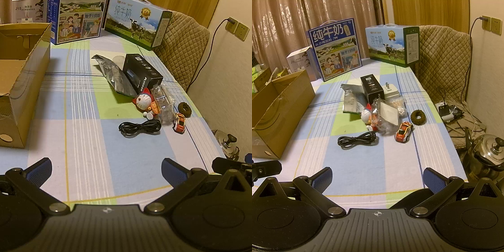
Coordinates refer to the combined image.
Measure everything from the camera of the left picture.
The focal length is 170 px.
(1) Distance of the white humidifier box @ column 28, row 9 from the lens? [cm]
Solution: roughly 47.7 centimeters
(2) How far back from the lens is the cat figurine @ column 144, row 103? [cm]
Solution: roughly 38.7 centimeters
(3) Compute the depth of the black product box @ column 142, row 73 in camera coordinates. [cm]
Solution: roughly 41.2 centimeters
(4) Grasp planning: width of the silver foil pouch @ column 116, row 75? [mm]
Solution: roughly 49 millimeters
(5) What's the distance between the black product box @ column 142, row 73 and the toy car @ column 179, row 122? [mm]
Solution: roughly 157 millimeters
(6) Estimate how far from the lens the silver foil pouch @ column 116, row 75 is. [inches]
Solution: roughly 16.3 inches
